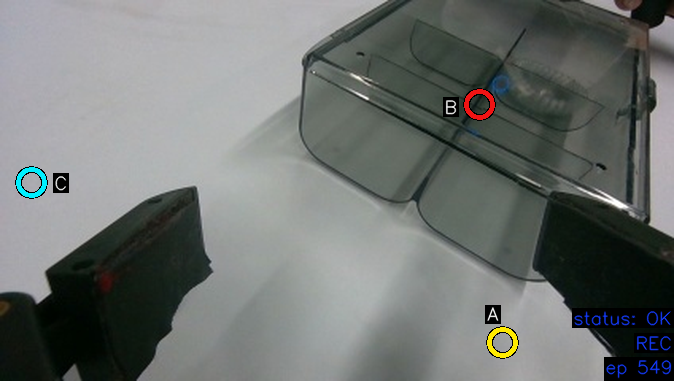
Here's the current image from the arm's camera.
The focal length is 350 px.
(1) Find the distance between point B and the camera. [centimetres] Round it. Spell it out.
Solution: Twenty-one centimetres.
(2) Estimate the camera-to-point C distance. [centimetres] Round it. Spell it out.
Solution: Thirteen centimetres.
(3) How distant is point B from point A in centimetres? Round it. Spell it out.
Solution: Fourteen centimetres.
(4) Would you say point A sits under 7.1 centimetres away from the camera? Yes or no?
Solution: No.
